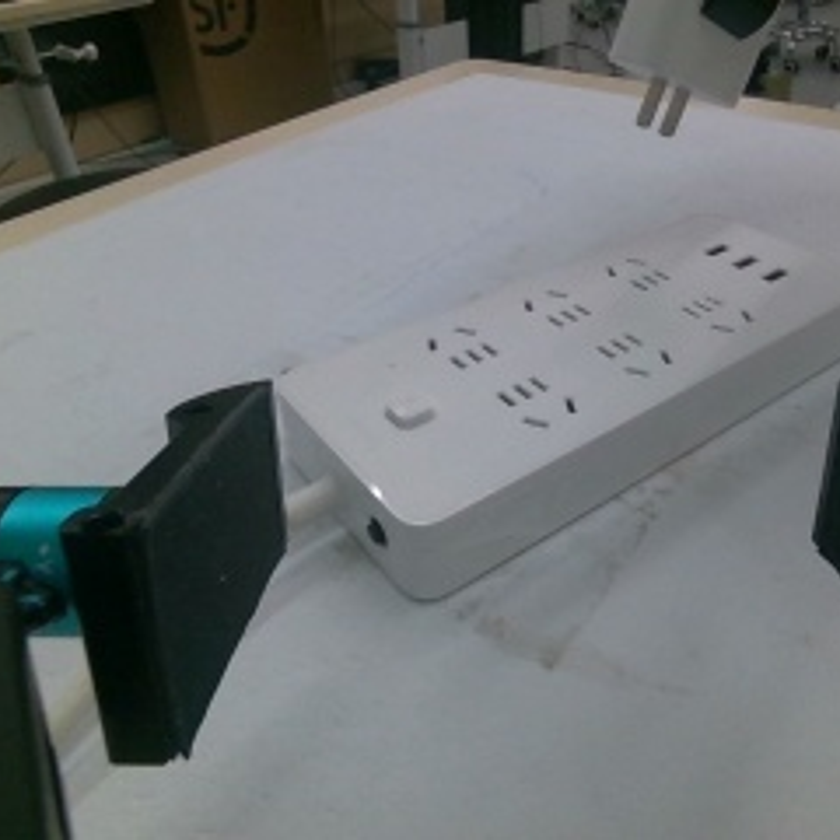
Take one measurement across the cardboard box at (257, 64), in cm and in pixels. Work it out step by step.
Physical size ~ 57.6 cm
Edges: (154, 76), (328, 57)
Size in pixels = sqrt((328 - 154)**2 + (76 - 57)**2) = 175 px
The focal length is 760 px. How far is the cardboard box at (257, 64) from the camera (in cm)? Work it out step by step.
Depth = focal length * physical size / size in pixels = 760 * 57.6 / 175 = 250.1 cm
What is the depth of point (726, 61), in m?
0.244
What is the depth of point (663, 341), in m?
0.257
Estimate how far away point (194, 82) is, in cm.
232.9
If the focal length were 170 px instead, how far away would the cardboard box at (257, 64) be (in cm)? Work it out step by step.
Depth = focal length * physical size / size in pixels = 170 * 57.6 / 175 = 56.0 cm
